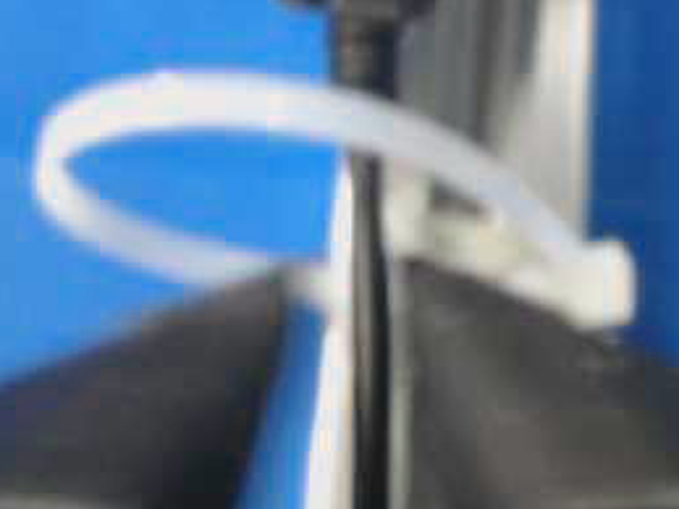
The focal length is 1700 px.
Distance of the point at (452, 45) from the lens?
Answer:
21.0 centimetres, roughly.
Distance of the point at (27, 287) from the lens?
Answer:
22.5 centimetres, roughly.
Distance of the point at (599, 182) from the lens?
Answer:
22.9 centimetres, roughly.
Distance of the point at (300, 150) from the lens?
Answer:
23.2 centimetres, roughly.
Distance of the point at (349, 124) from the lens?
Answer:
15.2 centimetres, roughly.
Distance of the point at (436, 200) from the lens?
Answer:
19.8 centimetres, roughly.
